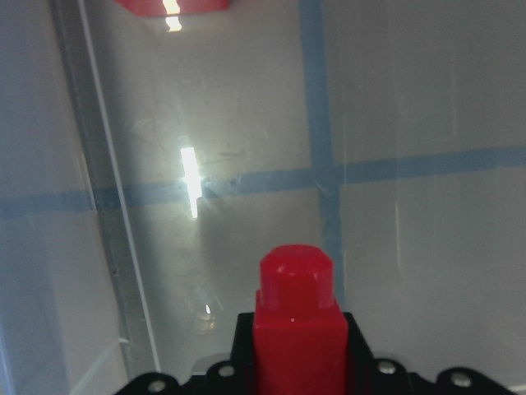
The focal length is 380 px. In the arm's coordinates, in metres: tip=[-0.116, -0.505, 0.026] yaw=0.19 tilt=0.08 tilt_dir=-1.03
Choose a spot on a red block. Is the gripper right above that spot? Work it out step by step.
Red block: pixel (300, 324)
Spot straight below the gripper: (288, 303)
Gap right in the picture ≈ -0.001 m
Gap up in the picture ≈ 0.026 m (measured parallel to the ground, though from here the point appears below the landing spot)
Picture right, in the arm's axes = (cos(yaw), sin(yaw)) = (cos(0.19), sin(0.19)) = (0.982, 0.189)
Picture up, in the arm's axes = (-sin(yaw), cos(yaw)) = (-0.189, 0.982)
Move = gap right × picture right + gap up × picture up = -0.001 × (0.982, 0.189) + 0.026 × (-0.189, 0.982) = (-0.006, 0.025) m
New position = tip + move = (-0.116, -0.505) + (-0.006, 0.025) = (-0.122, -0.480) m
Distance to move = √((-0.006)² + 0.025²) = 0.026 m
Lined up (within 0.02 m)? 0.026 ≥ 0.02, so no
